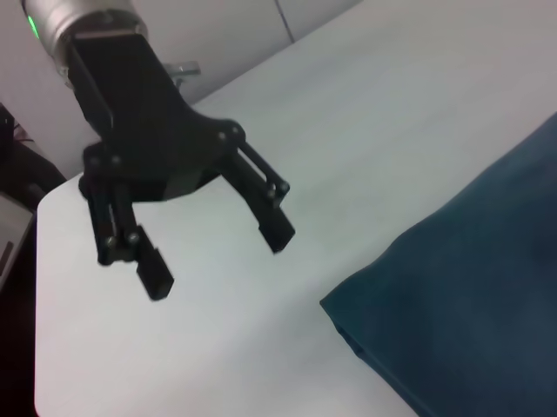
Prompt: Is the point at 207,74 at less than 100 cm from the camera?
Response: Yes

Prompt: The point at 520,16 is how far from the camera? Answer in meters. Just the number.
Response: 0.570

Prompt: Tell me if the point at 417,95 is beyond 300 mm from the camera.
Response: Yes

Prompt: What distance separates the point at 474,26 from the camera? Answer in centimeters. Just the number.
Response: 59.4

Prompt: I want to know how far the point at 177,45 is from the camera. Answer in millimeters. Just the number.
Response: 751

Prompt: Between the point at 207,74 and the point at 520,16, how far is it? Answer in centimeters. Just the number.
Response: 42.4

